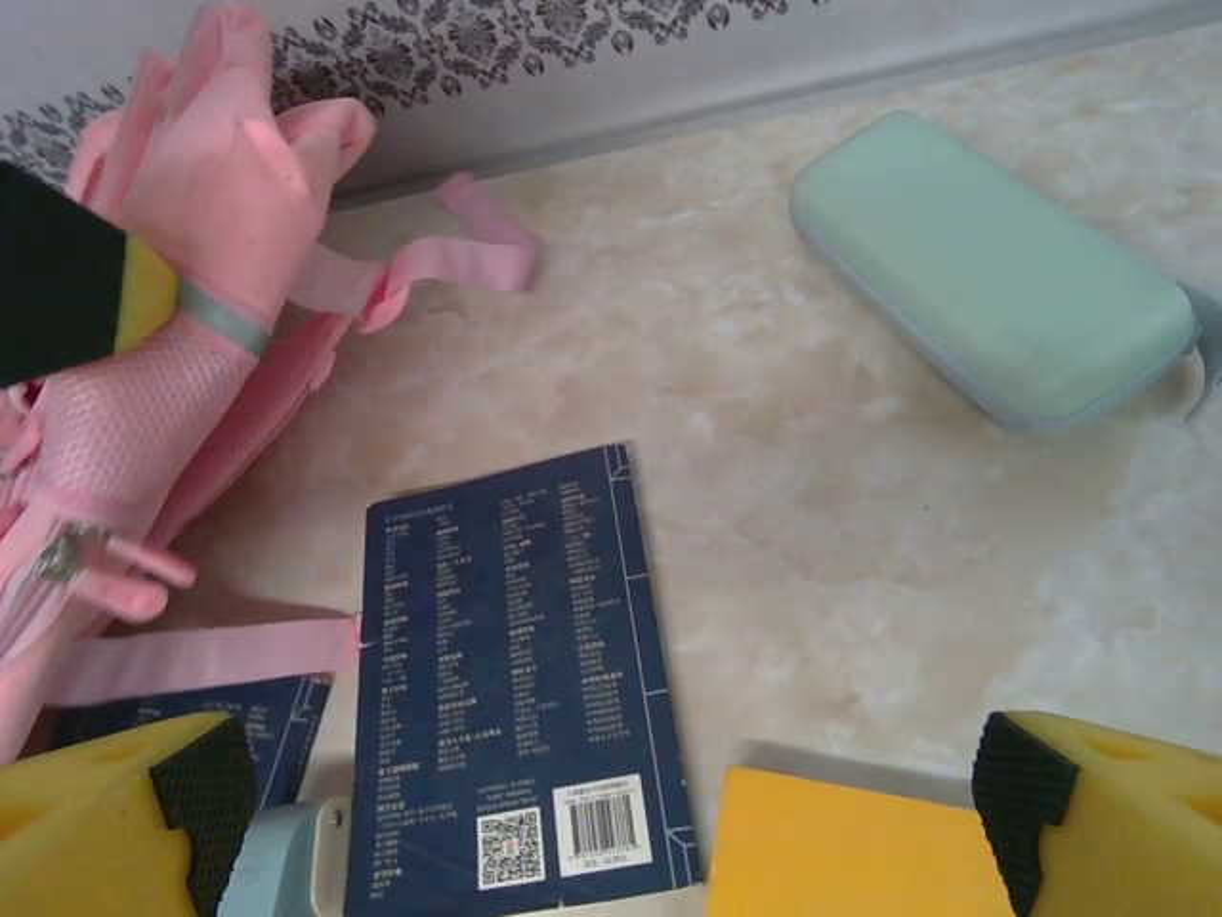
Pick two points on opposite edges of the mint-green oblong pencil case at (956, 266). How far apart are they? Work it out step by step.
True size ≈ 17.2 cm
Endpoints: (803, 170), (1147, 387)
Size in the image = √((1147 − 803)² + (387 − 170)²) = 407 px
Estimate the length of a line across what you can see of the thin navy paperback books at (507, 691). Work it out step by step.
True size ≈ 13.1 cm
Endpoints: (356, 718), (664, 664)
Size in the image = √((664 − 356)² + (718 − 664)²) = 313 px
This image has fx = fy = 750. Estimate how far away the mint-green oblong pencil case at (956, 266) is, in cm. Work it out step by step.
Distance from the camera = focal length × true size ÷ size in the image = 750 × 17.2 ÷ 407 = 31.7 cm
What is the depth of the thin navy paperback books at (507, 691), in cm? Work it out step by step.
Distance from the camera = focal length × true size ÷ size in the image = 750 × 13.1 ÷ 313 = 31.4 cm
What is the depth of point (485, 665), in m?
0.311
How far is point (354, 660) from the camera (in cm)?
34.8
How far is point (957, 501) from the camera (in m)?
0.300
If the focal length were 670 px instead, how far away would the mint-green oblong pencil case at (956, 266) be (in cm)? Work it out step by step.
Distance from the camera = focal length × true size ÷ size in the image = 670 × 17.2 ÷ 407 = 28.3 cm
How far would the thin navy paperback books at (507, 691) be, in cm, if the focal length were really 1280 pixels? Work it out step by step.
Distance from the camera = focal length × true size ÷ size in the image = 1280 × 13.1 ÷ 313 = 53.6 cm
